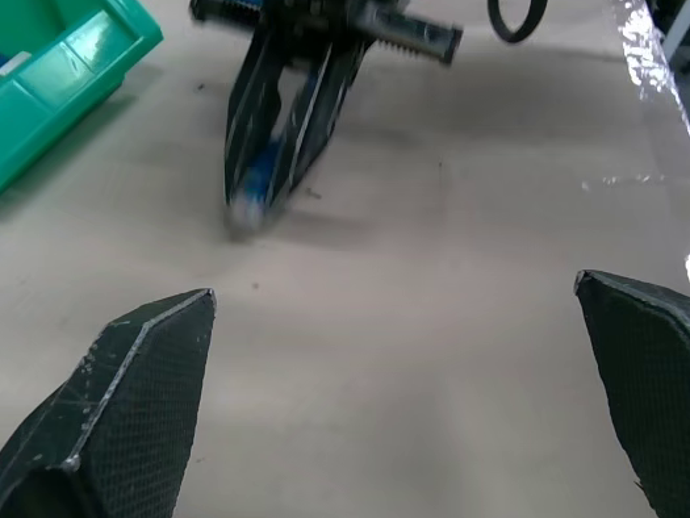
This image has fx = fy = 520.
nearest pick (the point at <425, 456>, the point at <448, 186>) ... the point at <425, 456>
3D distance between the point at <448, 186> and the point at <210, 207> ... 100 millimeters
line length the point at <141, 385> to the point at <251, 121> ... 159 millimeters
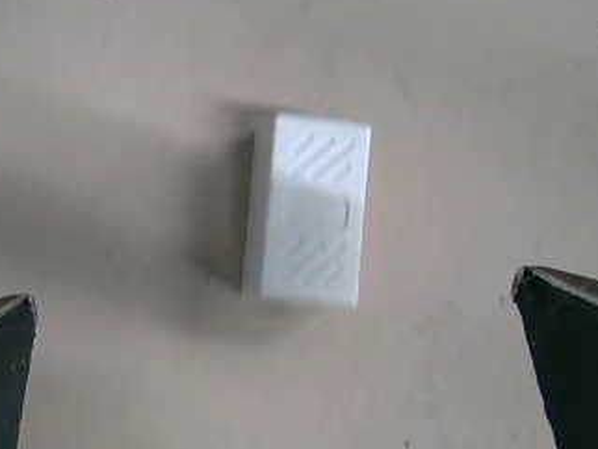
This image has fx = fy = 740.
nearest pick (the point at <223, 154>, the point at <537, 362>) ... the point at <537, 362>
3D distance between the point at <143, 45> and the point at <582, 407> ... 105 millimeters
line length the point at <537, 362> to the point at <554, 25> ... 99 millimeters
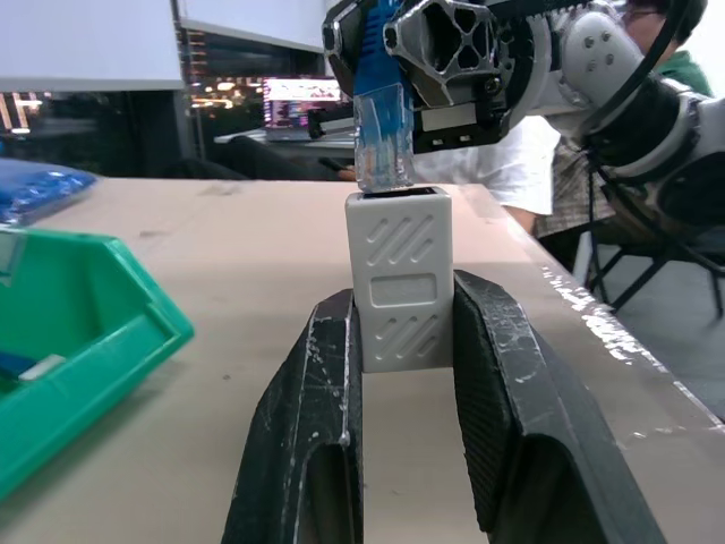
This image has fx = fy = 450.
nearest pick (the point at <580, 126>, the point at <180, 406>) ... the point at <180, 406>
3D distance between the point at <180, 406> and the point at <671, 110> ... 306 millimeters
line length the point at <121, 254> to the point at <595, 353> ... 271 millimeters
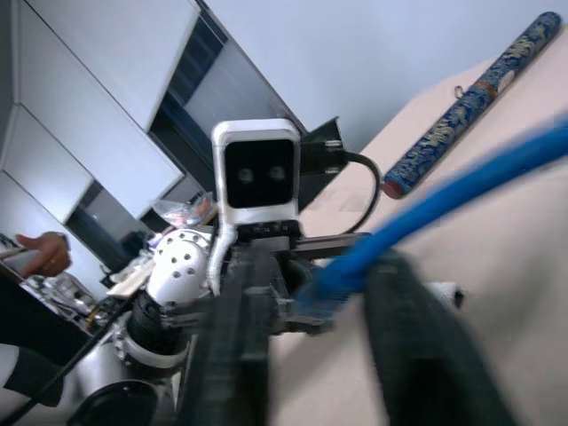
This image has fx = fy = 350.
nearest pick (the point at <259, 295>, the point at <141, 358>) ... the point at <259, 295>
3D distance between the point at <141, 358> and the point at <392, 311> ... 277 millimeters
line length the point at <548, 220> to the point at <259, 295> ... 264 millimeters
